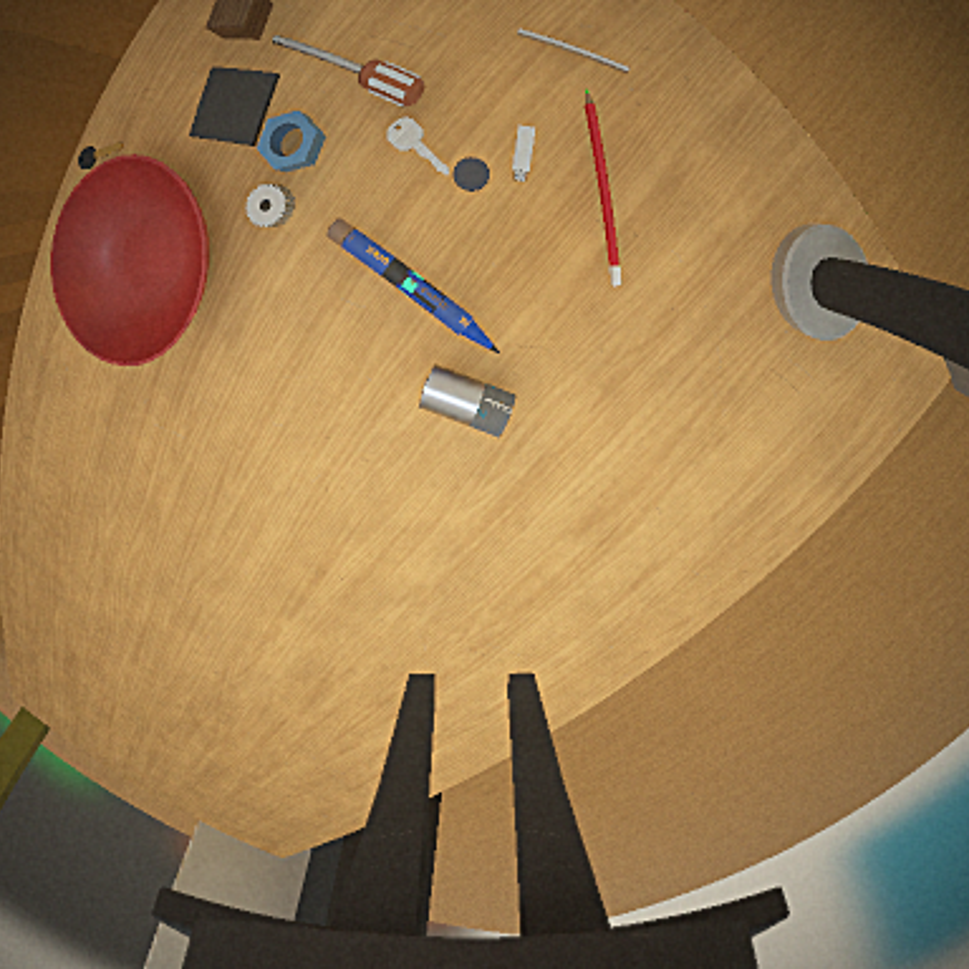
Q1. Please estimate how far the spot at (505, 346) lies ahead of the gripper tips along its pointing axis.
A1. about 27.8 cm

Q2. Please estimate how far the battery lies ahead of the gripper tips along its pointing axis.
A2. about 24.8 cm

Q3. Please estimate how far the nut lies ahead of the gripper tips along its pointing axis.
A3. about 27.3 cm

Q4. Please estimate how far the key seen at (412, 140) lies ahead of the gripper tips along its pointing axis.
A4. about 27.5 cm

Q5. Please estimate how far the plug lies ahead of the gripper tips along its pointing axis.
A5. about 26.8 cm

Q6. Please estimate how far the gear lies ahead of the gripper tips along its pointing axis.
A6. about 27.2 cm

